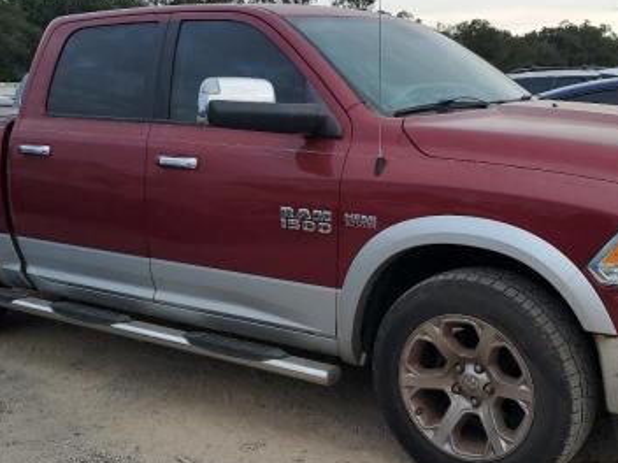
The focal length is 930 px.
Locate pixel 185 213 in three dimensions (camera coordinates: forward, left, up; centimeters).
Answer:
(433, 57, 8)

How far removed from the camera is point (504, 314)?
333cm

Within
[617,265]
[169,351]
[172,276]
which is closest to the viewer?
[617,265]

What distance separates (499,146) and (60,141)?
2.48 metres

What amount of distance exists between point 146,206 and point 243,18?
996 mm

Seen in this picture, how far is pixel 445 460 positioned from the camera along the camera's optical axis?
3.58 meters

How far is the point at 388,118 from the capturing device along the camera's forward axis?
3.85m

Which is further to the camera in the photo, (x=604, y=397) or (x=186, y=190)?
(x=186, y=190)

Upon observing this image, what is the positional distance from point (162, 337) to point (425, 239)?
1.51m

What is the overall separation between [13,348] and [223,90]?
252 cm

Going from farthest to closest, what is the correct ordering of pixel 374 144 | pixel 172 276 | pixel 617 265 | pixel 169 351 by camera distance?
pixel 169 351
pixel 172 276
pixel 374 144
pixel 617 265

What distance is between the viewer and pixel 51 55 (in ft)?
17.2

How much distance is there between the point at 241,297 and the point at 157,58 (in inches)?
52.6

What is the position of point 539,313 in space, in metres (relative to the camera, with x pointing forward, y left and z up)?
(3.29, -0.82, -0.29)

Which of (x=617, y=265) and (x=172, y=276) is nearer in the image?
(x=617, y=265)

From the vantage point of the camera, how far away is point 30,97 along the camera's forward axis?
5.25m

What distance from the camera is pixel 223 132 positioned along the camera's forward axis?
4.25 metres

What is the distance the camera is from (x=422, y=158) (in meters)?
3.62

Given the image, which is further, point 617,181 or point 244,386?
point 244,386

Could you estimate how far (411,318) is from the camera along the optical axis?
141 inches

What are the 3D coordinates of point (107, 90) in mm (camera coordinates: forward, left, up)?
(4882, 1039, 731)

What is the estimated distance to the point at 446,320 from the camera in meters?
3.50

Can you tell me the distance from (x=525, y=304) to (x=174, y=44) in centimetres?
227
